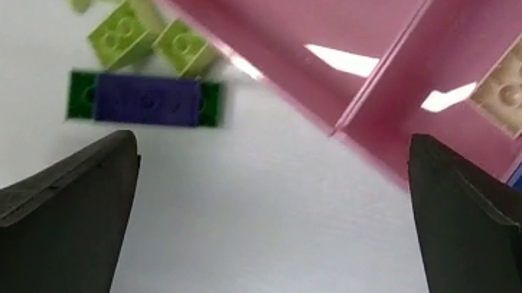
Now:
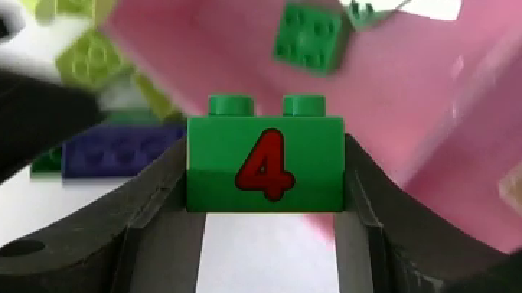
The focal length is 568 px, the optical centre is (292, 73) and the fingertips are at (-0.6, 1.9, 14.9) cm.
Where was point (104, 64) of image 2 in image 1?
[131, 34]
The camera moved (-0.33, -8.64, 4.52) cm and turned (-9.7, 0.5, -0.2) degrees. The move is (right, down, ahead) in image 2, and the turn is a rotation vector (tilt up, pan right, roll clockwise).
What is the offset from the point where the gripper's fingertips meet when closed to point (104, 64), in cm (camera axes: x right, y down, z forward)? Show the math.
Same point in image 1: (131, 34)
Lens distortion: small
Corrected for the turn = (131, 34) rotated by (9.7, -0.5, 0.2) degrees = (122, -66)
Shift in y = -66 - 64 = -130 px
Pixels from centre = -66 - 73 = -139 px
Depth = (focal length * move down - pixels from centre * move ahead) / shift = (568 * (-8.64) - (-139) * 4.52) / (-130) = (-4907.52 - (-628.28)) / (-130) = -4279.24 / (-130) = 32.9 cm
Right of the camera = (x - centre x) * depth / focal length = (104 - 292) * 32.9 / 568 = -10.9 cm
Down from the camera = (y - centre y) * depth / focal length = (64 - 73) * 32.9 / 568 = -0.5 cm
Offset = (right, down, depth) - fingertips = (-10.9, -0.5, 32.9) - (-0.6, 1.9, 14.9) = (-10.3, -2.4, 18.0) cm
Between the fingers? no
